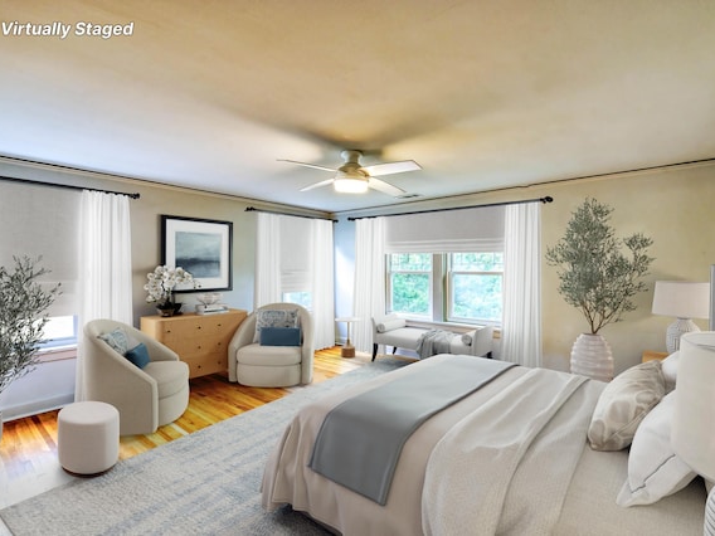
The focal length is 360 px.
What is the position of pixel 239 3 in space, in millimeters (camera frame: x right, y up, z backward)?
(-427, 969, -1348)

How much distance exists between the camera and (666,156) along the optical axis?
306cm

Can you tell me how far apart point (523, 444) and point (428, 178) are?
3.00 meters

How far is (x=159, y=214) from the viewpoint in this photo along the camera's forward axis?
4.59m

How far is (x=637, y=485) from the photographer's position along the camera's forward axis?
1.24 metres

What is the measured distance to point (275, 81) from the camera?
192 centimetres

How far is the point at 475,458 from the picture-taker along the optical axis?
147 cm

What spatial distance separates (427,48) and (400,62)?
16 cm

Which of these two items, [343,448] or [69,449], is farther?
[69,449]

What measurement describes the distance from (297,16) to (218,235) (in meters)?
4.11

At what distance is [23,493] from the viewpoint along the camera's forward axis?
2.41 meters

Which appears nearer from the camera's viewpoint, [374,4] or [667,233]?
[374,4]

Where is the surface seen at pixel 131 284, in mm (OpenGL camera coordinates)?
(-2614, -197, -4349)

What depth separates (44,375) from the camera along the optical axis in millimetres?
3813

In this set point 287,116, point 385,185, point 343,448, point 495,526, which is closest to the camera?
point 495,526

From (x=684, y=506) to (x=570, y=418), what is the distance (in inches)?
26.0

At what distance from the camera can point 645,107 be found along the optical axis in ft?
6.88

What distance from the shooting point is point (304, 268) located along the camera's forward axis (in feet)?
20.1

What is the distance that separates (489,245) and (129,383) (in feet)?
13.6

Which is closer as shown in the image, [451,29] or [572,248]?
[451,29]

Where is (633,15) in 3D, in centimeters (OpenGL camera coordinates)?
(105, 96, -132)

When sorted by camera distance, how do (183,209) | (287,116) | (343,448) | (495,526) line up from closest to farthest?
(495,526) → (343,448) → (287,116) → (183,209)

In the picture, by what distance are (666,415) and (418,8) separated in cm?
180
